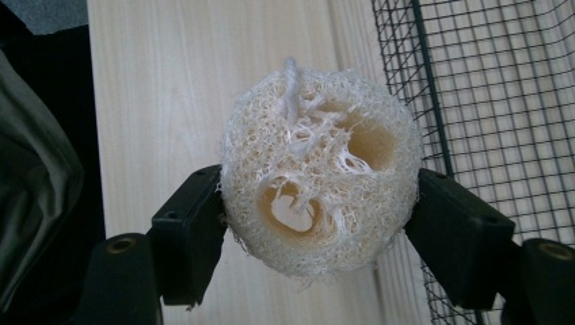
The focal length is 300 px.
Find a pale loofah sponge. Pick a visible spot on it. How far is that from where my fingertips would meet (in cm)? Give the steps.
Where the fingertips would meet: at (310, 179), depth: about 11.2 cm
Pale loofah sponge: at (322, 152), depth: about 6.9 cm
Forward = object depth - fingertip depth = 6.9 - 11.2 = -4.3 cm
Right of the fingertips: about -0.1 cm
Down from the fingertips: about -0.9 cm
Straight-line distance = sqrt(forward^2 + right^2 + down^2) = sqrt((-4.3)^2 + (-0.1)^2 + (-0.9)^2) = 4.4 cm
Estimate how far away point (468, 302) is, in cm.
7.0
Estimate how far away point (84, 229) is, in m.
0.333
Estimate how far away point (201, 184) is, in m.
0.081
